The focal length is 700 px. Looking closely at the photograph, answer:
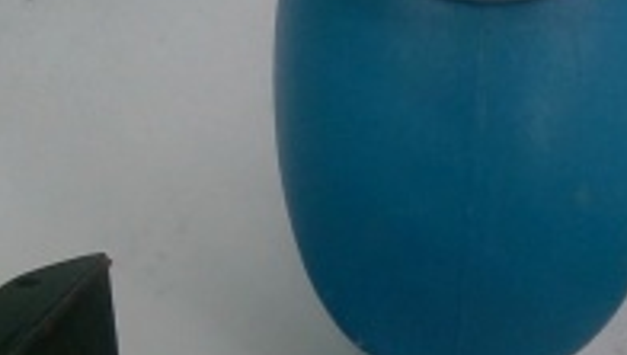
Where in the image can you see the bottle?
(487,164)

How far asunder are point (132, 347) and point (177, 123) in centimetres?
9.7

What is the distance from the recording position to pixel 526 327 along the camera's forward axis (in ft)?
0.342

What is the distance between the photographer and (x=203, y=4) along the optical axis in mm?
324

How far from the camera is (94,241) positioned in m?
0.301

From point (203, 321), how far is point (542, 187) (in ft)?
0.690

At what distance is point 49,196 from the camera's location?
12.29 inches

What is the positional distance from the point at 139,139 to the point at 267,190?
0.063m

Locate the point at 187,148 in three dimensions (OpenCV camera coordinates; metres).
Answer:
(-0.053, -0.012, 0.304)

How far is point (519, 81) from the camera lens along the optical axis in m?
0.090

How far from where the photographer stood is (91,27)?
1.093 feet

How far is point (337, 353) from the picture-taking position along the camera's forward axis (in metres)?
0.271

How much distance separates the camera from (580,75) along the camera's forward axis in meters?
0.090

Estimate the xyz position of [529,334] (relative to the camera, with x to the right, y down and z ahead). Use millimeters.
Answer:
(34, 24, 105)

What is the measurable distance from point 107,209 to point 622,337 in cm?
21.5
